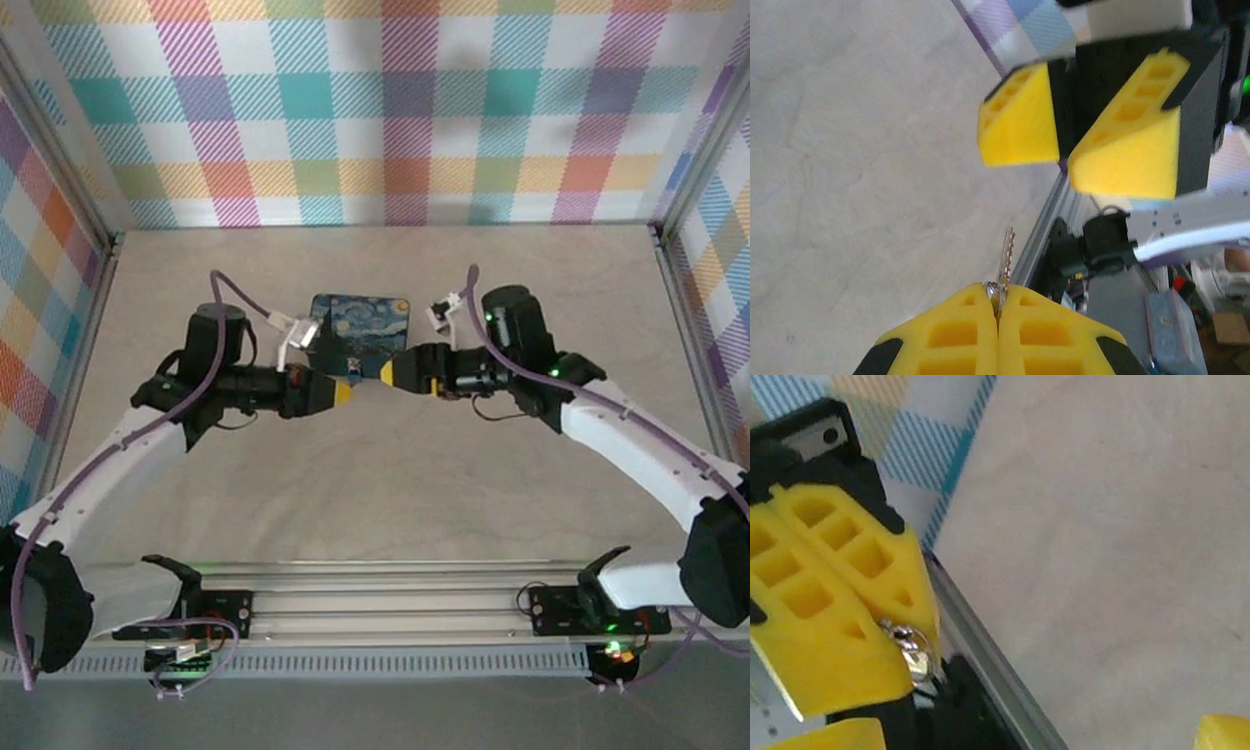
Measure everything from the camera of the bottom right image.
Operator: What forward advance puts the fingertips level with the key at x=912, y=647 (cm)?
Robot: 5 centimeters
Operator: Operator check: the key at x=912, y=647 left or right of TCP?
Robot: left
